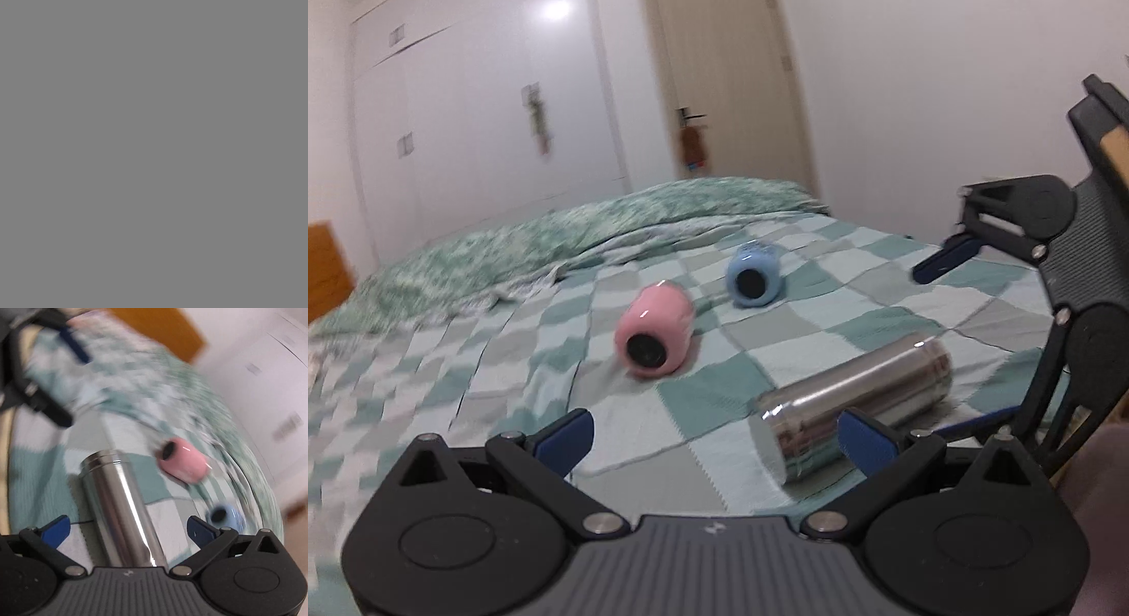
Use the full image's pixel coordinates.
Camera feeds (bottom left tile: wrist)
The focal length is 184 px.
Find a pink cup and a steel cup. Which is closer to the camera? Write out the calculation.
Pink cup: at (182, 463), depth ≈ 37.6 cm
Steel cup: at (118, 507), depth ≈ 17.6 cm
Compare the depths: 17.6 < 37.6
Closer to the camera: steel cup
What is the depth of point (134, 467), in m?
0.328
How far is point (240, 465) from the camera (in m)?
0.852
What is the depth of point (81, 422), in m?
0.290
